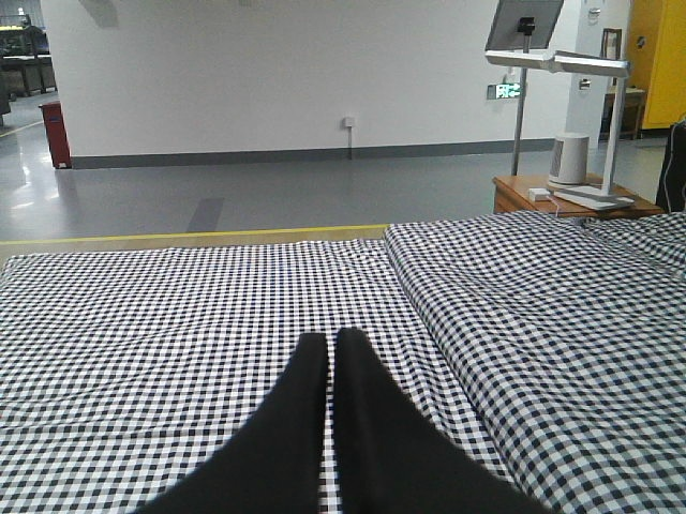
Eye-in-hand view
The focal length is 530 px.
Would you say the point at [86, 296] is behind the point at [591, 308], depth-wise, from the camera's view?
yes

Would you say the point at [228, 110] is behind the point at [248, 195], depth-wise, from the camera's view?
yes

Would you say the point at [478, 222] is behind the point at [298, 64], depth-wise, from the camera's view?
no

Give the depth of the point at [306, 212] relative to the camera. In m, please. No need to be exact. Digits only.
3.4

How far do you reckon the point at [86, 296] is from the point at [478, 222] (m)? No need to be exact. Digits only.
1.0

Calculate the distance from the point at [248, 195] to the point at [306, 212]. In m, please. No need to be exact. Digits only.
0.6

